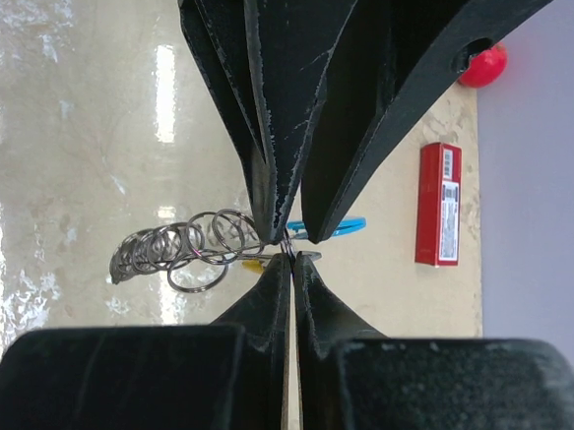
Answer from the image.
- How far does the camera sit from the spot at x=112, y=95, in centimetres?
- 42.1 centimetres.
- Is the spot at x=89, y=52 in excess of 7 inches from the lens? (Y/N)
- Y.
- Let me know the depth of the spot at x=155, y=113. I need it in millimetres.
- 440 millimetres.
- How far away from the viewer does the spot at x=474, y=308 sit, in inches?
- 26.2 inches.
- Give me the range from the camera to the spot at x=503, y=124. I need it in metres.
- 0.635 metres.
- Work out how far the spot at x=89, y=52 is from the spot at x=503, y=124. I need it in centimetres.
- 61.5 centimetres.
